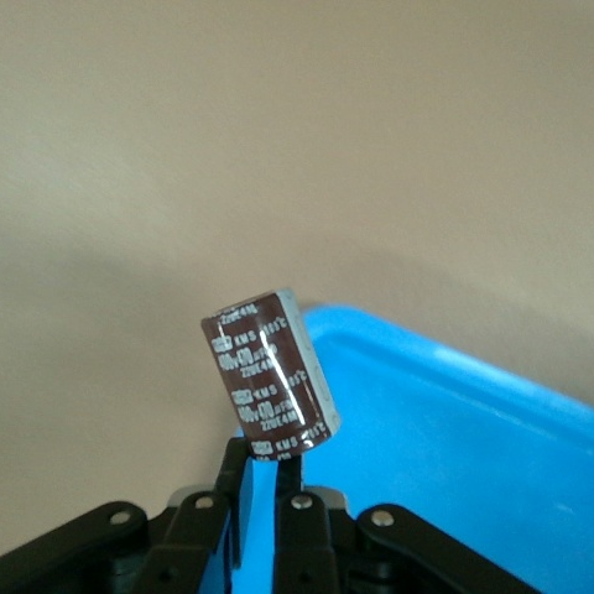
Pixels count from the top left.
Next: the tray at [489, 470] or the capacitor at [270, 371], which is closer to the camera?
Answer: The capacitor is closest.
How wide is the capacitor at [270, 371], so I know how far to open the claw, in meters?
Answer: Probably around 0.027 meters.
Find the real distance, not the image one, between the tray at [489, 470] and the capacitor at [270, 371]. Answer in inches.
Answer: Somewhere around 8.5 inches.
